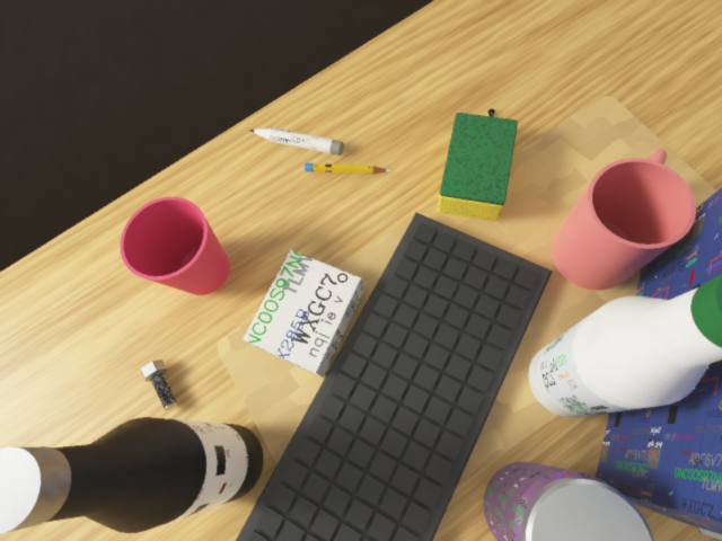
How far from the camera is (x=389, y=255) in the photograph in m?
0.438

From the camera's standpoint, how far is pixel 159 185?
0.493 meters

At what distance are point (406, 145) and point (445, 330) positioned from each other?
19.7 cm

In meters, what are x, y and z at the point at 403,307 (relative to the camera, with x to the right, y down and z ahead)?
(0.036, 0.031, 0.403)

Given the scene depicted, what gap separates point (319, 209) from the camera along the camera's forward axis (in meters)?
0.464

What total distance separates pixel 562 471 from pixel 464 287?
175 mm

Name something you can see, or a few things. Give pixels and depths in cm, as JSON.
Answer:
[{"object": "box", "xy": [306, 312], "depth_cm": 39.6}, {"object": "sponge", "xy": [477, 167], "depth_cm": 41.5}, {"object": "cup", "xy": [173, 246], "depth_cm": 43.9}, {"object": "bottle", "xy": [130, 475], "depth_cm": 22.9}]

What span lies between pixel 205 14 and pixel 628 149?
51.1 cm

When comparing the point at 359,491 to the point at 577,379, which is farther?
the point at 359,491

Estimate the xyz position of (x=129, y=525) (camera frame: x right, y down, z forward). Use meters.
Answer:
(-0.119, 0.131, 0.243)

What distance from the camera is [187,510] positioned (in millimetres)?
276

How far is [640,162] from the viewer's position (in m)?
0.341

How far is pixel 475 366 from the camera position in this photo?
0.380 metres

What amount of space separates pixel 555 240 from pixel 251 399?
0.978 ft

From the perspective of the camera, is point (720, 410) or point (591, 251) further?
point (591, 251)

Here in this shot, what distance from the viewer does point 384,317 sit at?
0.405 metres

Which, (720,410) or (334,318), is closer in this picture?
(720,410)

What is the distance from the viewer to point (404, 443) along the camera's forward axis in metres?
0.367
